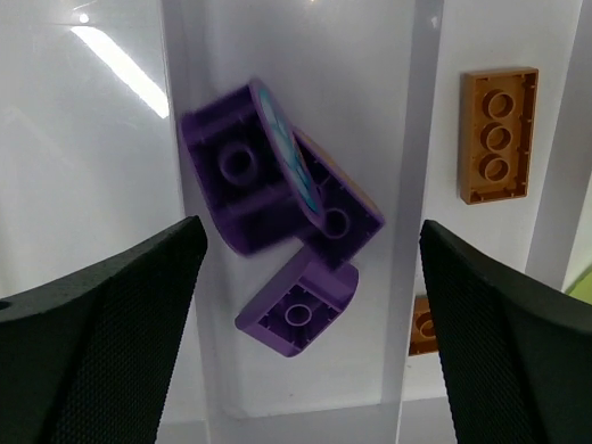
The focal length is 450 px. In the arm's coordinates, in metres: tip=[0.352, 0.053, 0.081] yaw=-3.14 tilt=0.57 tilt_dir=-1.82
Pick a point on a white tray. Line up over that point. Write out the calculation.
White tray: at (113, 22)
Spot straight below the gripper: (303, 199)
Gap right in the image ≈ -0.074 m
Gap up in the image ≈ 0.064 m
Image right, in the arm's axes = (cos(yaw), sin(yaw)) = (cos(-3.14), sin(-3.14)) = (-1.000, -0.002)
Image up, in the arm's axes = (-sin(yaw), cos(yaw)) = (0.002, -1.000)
Move = gap right × image right + gap up × image up = -0.074 × (-1.000, -0.002) + 0.064 × (0.002, -1.000) = (0.074, -0.064) m
New position = tip + move = (0.352, 0.053) + (0.074, -0.064) = (0.426, -0.011) m
Distance to move = √(0.074² + (-0.064)²) = 0.098 m
Lined up before moving (within 0.02 m)? 0.098 ≥ 0.02, so no
